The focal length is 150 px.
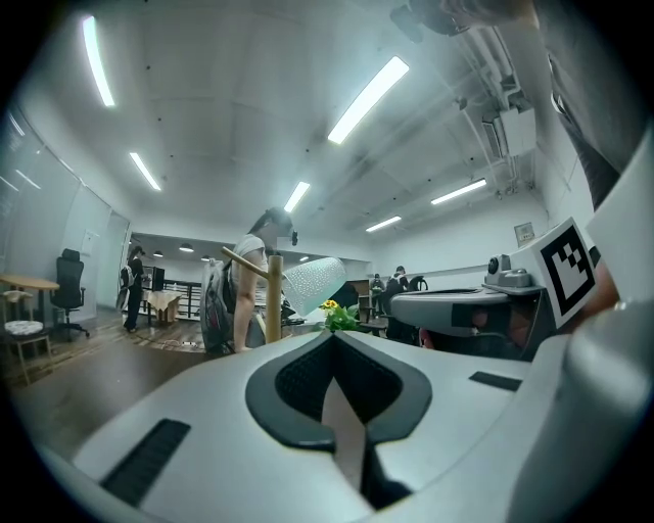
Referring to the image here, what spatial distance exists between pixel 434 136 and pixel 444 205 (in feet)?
7.861

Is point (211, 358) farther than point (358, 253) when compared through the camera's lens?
No

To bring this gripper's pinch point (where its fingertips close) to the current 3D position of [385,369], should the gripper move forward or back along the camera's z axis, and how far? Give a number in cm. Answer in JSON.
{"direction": "back", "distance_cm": 5.3}

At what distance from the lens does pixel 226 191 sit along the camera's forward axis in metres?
3.509

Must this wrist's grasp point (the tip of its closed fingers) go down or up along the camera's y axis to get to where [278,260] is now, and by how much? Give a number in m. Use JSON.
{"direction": "up", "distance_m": 0.049}

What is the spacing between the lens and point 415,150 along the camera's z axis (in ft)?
7.622

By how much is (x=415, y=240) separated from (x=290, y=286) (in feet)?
17.832

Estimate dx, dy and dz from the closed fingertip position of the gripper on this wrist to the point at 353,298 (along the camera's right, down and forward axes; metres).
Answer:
(0.414, 0.652, 2.466)

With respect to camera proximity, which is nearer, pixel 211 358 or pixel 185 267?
pixel 211 358

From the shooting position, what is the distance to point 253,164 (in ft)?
9.548

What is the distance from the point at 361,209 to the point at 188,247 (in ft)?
17.657

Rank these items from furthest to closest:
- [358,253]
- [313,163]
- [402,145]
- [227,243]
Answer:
[358,253] → [227,243] → [313,163] → [402,145]

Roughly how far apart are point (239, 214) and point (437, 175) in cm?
510.4

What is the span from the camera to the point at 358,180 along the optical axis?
3.246m

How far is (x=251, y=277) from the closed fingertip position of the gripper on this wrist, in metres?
0.615

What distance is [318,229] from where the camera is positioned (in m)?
5.179

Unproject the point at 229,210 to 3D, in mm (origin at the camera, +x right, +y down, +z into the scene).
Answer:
(-2738, -1300, 3746)

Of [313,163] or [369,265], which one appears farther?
[369,265]

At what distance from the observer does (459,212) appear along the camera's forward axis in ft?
11.738

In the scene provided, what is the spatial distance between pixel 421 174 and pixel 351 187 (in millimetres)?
1666

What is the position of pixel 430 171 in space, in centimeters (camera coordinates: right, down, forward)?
(222.2, -189.0, 273.0)

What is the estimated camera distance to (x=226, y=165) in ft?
9.169

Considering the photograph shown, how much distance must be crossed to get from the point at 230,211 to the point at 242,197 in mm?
524

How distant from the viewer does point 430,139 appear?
200.8 centimetres

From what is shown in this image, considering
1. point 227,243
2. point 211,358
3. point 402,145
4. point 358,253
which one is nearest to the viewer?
point 211,358

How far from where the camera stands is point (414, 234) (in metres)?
4.765

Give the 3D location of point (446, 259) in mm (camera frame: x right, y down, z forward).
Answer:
(3433, 64, 3869)
